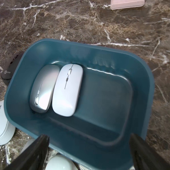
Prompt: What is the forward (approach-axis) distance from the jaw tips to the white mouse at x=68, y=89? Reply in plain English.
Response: The forward distance from the fingertips along the gripper's pointing direction to the white mouse at x=68, y=89 is 0.114 metres.

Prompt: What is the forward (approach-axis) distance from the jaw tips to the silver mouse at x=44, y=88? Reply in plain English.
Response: The forward distance from the fingertips along the gripper's pointing direction to the silver mouse at x=44, y=88 is 0.127 metres.

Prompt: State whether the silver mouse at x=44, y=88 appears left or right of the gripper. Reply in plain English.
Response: To grasp the silver mouse at x=44, y=88, the jaws have to slide left.

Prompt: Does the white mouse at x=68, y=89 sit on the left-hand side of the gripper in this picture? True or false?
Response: true

